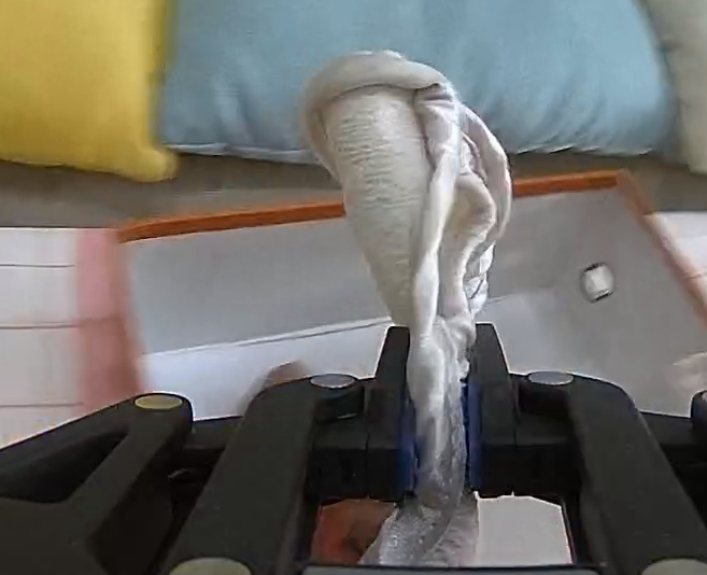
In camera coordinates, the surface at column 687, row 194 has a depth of 0.64 m.
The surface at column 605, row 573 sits 0.06 m from the camera.
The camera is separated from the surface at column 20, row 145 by 0.47 m.
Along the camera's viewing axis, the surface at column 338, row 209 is 0.38 m out.
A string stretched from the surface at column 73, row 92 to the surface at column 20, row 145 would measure 0.05 m.
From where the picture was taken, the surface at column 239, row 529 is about 0.07 m away.
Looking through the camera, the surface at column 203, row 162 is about 0.52 m away.
